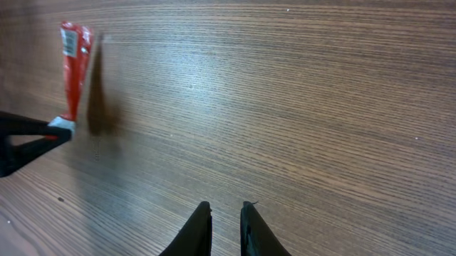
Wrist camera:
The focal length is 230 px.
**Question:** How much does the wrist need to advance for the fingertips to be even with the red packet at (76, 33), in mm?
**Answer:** around 249 millimetres

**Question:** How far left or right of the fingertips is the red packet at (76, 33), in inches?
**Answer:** left 7.7 inches

